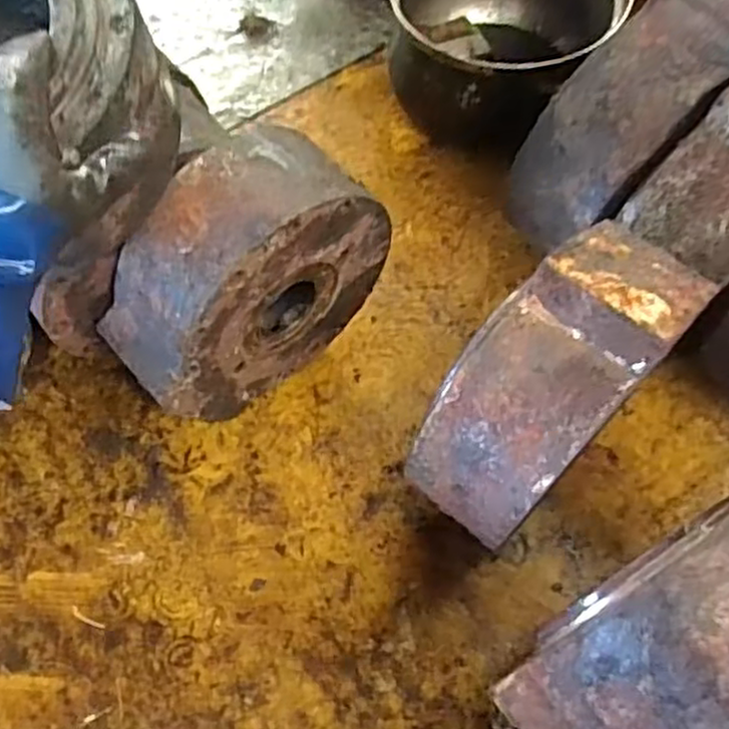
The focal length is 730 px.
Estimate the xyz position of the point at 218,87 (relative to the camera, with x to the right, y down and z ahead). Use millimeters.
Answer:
(-169, -313, 861)

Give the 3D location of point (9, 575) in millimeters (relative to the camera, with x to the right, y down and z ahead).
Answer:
(-309, 182, 596)

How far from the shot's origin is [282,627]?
1.922ft

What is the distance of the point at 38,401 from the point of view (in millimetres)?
675

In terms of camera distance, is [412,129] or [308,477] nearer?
[308,477]

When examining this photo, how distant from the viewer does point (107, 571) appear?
23.71 inches

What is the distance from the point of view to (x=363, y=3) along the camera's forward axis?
928mm

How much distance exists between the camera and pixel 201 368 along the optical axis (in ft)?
1.858

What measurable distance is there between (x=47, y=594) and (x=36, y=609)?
15 millimetres

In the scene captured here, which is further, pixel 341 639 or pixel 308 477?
pixel 308 477

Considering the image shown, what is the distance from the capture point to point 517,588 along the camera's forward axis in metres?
0.608

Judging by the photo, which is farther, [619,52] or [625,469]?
[625,469]

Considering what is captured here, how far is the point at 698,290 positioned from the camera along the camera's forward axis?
1.631ft

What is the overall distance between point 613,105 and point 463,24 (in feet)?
1.125

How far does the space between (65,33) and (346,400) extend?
0.380m

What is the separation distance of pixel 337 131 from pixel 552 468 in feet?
1.695

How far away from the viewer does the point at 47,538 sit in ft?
2.013

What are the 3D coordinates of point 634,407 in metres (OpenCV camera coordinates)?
(0.246, 0.042, 0.699)

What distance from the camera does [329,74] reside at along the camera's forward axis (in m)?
0.877

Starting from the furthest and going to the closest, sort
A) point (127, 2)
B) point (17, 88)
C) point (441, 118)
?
point (441, 118), point (127, 2), point (17, 88)

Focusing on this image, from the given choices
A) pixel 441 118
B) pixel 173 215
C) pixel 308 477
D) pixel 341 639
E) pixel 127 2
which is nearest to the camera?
pixel 127 2

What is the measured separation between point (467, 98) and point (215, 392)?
15.10 inches

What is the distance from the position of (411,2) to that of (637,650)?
2.235 feet
